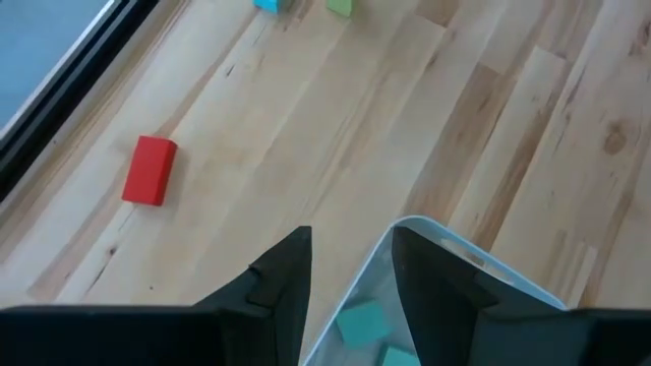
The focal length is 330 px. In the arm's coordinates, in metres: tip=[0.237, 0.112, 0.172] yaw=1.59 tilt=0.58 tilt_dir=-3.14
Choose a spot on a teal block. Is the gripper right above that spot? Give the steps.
Teal block: pixel (362, 324)
Where the gripper would land: (338, 255)
Error right in the picture ≈ 0.018 m
Error up in the picture ≈ -0.054 m
Picture right, in the arm's axes = (cos(yaw), sin(yaw)) = (cos(1.59), sin(1.59)) = (-0.019, 1.000)
Picture up, in the arm's axes = (-sin(yaw), cos(yaw)) = (-1.000, -0.019)
Move = error right × picture right + error up × picture up = 0.018 × (-0.019, 1.000) + (-0.054) × (-1.000, -0.019) = (0.054, 0.019) m
New position = tip + move = (0.237, 0.112) + (0.054, 0.019) = (0.291, 0.131) m
Distance to move = √(0.054² + 0.019²) = 0.057 m
Lined up (within 0.02 m)? 0.057 ≥ 0.02, so no
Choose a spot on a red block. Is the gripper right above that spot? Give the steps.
Red block: pixel (150, 169)
Where the gripper would land: (338, 255)
Error right in the picture ≈ -0.163 m
Error up in the picture ≈ 0.073 m
Picture right, in the arm's axes = (cos(yaw), sin(yaw)) = (cos(1.59), sin(1.59)) = (-0.019, 1.000)
Picture up, in the arm's axes = (-sin(yaw), cos(yaw)) = (-1.000, -0.019)
Move = error right × picture right + error up × picture up = -0.163 × (-0.019, 1.000) + 0.073 × (-1.000, -0.019) = (-0.070, -0.164) m
New position = tip + move = (0.237, 0.112) + (-0.070, -0.164) = (0.167, -0.052) m
Distance to move = √((-0.070)² + (-0.164)²) = 0.178 m
Lined up (within 0.02 m)? 0.178 ≥ 0.02, so no
